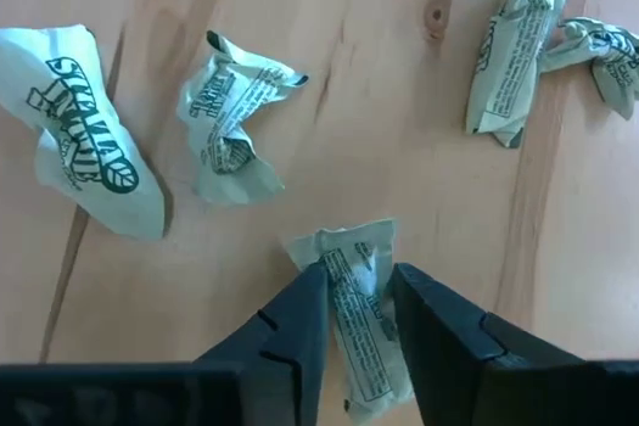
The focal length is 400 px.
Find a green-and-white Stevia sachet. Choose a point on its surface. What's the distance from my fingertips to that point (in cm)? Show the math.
Where the fingertips would meet: pixel (369, 285), depth ≈ 10.9 cm
Green-and-white Stevia sachet: pixel (242, 80), depth ≈ 9.5 cm
Ahead = object depth - fingertip depth = 9.5 - 10.9 = -1.4 cm
Right of the fingertips ≈ -3.2 cm
Down from the fingertips ≈ -5.1 cm
Distance = √(ahead² + right² + down²) = √((-1.4)² + (-3.2)² + (-5.1)²) = 6.2 cm
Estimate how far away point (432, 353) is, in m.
0.081
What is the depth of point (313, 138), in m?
0.111
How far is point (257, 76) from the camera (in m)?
0.098
